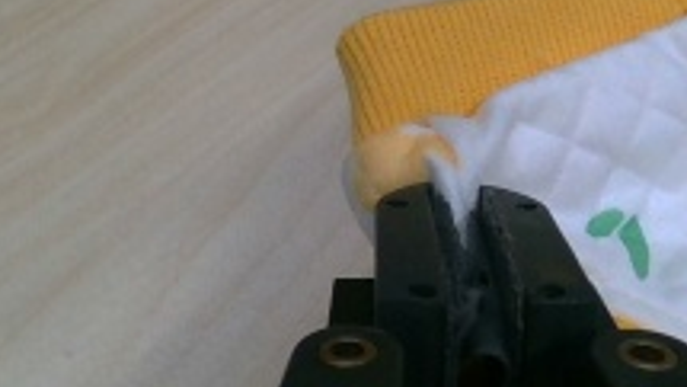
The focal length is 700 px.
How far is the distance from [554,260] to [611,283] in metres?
0.023

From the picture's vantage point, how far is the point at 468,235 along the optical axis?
0.319 feet

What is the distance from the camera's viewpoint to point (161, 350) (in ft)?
0.500

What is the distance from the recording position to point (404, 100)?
0.338ft

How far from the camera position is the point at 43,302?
0.157 meters

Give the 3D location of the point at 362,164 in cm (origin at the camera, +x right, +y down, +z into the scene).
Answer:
(0.3, -0.4, 10.6)

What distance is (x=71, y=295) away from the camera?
158 mm

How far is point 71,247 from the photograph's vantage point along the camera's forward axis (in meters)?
0.163

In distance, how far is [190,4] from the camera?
0.638 feet

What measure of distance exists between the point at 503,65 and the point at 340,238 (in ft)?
0.235

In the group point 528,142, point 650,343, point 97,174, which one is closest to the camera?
point 650,343

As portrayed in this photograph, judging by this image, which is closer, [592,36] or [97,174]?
[592,36]

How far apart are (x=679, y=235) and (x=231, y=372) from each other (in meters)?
0.094

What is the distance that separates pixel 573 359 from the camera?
7.5cm

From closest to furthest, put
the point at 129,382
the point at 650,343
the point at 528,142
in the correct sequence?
1. the point at 650,343
2. the point at 528,142
3. the point at 129,382

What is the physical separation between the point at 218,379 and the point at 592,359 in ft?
0.325

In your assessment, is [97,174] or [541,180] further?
[97,174]

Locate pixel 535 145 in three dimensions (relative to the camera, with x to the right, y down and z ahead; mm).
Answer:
(29, -7, 103)

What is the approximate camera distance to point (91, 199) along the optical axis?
16.8 centimetres

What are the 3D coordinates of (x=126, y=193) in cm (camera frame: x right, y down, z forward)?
(-5.1, 0.0, 16.9)

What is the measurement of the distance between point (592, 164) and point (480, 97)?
0.85 inches

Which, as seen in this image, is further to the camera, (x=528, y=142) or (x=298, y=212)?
(x=298, y=212)
